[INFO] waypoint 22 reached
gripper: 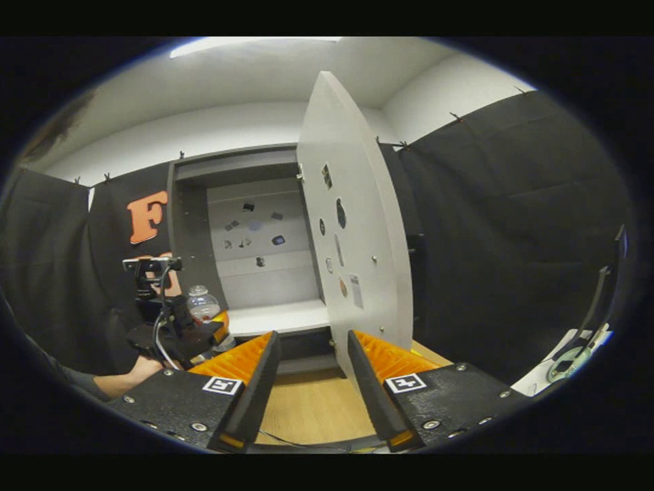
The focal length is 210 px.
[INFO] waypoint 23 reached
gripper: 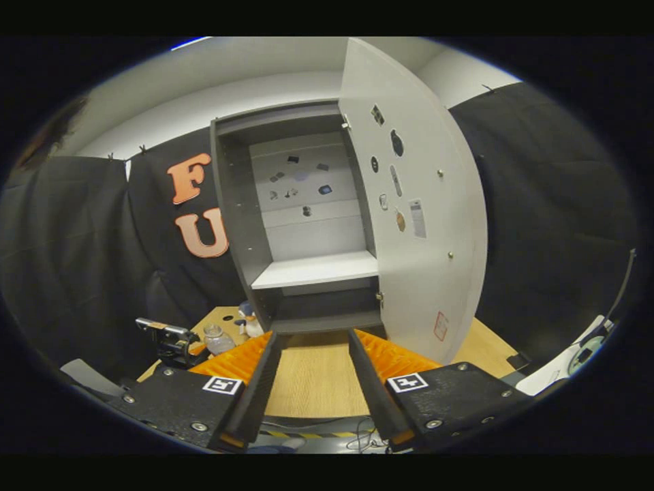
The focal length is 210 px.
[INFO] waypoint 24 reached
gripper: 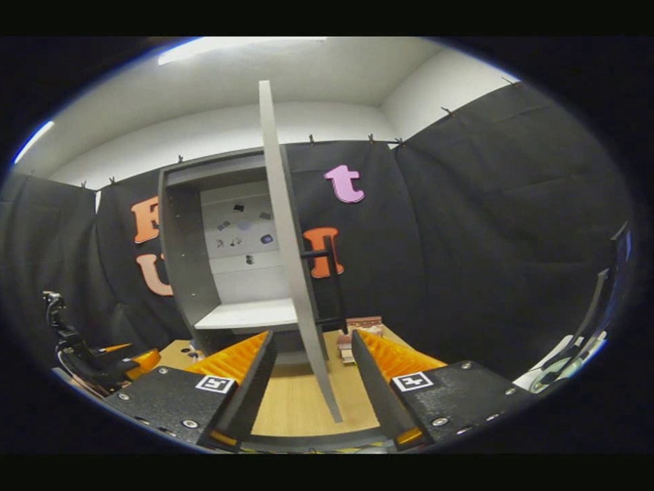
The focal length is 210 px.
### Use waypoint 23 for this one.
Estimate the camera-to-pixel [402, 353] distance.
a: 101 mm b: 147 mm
a

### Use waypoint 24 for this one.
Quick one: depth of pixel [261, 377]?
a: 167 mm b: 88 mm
b

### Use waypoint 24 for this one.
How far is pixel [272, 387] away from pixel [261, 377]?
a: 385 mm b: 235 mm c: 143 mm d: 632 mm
d

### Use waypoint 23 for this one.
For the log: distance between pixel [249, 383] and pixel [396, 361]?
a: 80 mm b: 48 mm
a

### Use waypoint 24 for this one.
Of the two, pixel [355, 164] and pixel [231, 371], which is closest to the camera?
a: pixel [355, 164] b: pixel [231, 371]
b

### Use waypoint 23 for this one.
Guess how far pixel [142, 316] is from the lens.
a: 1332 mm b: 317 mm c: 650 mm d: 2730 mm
c

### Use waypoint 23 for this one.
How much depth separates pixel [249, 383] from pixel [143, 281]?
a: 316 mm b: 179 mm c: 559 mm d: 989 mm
c

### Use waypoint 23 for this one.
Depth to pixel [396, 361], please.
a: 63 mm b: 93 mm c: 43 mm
b

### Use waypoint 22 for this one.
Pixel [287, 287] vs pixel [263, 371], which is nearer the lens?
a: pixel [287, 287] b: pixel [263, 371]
b

